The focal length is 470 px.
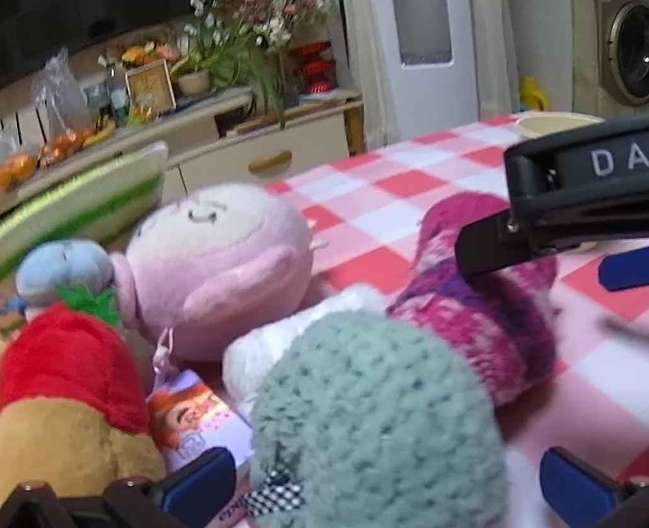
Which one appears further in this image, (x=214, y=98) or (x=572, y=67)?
(x=572, y=67)

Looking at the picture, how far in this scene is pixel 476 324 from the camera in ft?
0.502

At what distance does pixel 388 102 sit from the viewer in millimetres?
1414

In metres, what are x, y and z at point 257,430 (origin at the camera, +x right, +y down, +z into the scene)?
(-0.021, 0.048, 0.133)

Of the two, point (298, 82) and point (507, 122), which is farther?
point (298, 82)

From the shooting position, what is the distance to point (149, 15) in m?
1.270

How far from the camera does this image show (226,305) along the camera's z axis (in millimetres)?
192

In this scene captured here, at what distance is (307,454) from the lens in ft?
0.379

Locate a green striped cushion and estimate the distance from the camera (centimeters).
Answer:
[78, 215], 20.6 centimeters

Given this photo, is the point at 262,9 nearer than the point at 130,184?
No

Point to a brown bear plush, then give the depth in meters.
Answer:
[47,449], 0.109 meters

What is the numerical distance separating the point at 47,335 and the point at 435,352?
0.415ft

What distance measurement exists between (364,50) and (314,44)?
0.729 feet

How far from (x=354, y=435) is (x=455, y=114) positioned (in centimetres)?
147.3

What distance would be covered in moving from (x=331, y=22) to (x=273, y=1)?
21.9 centimetres

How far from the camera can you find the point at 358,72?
1404 millimetres

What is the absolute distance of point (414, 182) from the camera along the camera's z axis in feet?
1.403

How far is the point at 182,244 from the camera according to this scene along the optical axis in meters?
0.204

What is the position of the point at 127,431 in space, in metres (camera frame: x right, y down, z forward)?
(-0.064, 0.050, 0.133)

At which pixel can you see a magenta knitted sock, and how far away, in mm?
(488,316), 156 mm
